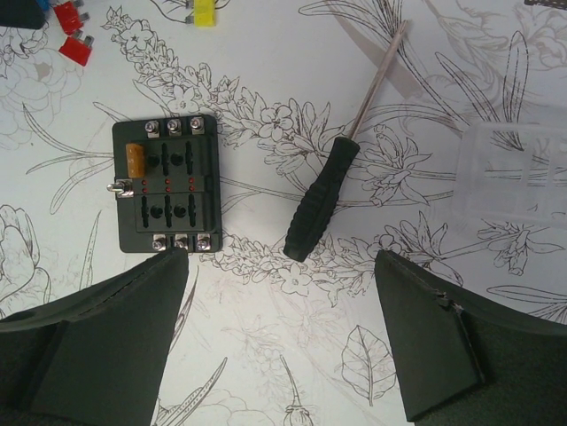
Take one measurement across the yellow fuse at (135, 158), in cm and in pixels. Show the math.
Physical span ~ 1.9 cm
Endpoints: (135, 144), (135, 177)
Span in pixels = 177 - 144 = 33 px
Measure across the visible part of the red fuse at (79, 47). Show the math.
Physical span ~ 1.8 cm
Endpoints: (66, 41), (90, 53)
Span in pixels = sqrt((90 - 66)**2 + (53 - 41)**2) = 27 px
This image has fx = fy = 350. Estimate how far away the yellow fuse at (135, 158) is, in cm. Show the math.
Distance from the camera = focal length * physical span / span in pixels = 350 * 1.9 / 33 = 20.2 cm
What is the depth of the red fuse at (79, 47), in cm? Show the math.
Distance from the camera = focal length * physical span / span in pixels = 350 * 1.8 / 27 = 23.3 cm
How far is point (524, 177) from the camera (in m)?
0.189
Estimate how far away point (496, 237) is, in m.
0.194
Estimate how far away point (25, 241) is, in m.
0.249
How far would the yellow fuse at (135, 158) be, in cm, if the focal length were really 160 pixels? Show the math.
Distance from the camera = focal length * physical span / span in pixels = 160 * 1.9 / 33 = 9.2 cm
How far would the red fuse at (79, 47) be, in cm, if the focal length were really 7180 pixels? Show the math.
Distance from the camera = focal length * physical span / span in pixels = 7180 * 1.8 / 27 = 478.7 cm
